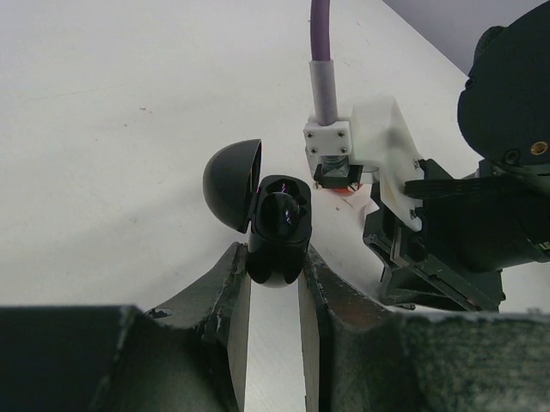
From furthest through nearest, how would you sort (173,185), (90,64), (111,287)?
(90,64)
(173,185)
(111,287)

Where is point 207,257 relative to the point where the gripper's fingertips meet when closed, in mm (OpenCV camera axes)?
(-52, 18, 108)

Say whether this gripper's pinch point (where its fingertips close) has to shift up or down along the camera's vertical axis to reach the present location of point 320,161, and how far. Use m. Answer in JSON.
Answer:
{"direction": "up", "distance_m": 0.043}

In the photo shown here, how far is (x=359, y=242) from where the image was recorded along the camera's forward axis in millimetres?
320

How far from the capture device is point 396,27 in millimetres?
655

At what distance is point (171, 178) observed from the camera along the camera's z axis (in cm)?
28.4

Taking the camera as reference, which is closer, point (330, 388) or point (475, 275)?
point (330, 388)

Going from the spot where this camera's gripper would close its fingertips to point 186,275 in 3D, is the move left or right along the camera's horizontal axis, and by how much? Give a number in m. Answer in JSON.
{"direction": "left", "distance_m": 0.065}

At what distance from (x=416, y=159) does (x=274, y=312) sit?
0.479 ft

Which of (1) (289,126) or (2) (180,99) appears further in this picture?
(1) (289,126)

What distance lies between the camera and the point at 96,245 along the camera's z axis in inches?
9.15

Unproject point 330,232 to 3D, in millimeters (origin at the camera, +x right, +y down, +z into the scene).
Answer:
(51, 21, 314)

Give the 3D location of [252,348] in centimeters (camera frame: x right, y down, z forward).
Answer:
(-1.6, 9.6, 23.2)

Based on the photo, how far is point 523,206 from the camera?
0.163 meters

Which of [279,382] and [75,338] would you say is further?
[279,382]

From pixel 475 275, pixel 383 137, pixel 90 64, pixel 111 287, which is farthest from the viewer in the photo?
pixel 90 64

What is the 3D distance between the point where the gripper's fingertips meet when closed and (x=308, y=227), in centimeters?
4.0

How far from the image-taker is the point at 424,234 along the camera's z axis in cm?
18.2

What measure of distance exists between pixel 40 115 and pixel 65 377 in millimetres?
310

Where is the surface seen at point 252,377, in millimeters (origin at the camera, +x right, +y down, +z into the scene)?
(-15, 111, 222)

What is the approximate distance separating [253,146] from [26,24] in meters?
0.345

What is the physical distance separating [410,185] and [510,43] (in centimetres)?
8.2

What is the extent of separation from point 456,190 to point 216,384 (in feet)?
0.549

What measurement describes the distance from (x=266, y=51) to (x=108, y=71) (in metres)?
0.206

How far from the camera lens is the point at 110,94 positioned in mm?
309

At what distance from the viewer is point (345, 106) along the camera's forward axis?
0.594 feet

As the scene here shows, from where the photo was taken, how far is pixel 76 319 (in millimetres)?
34
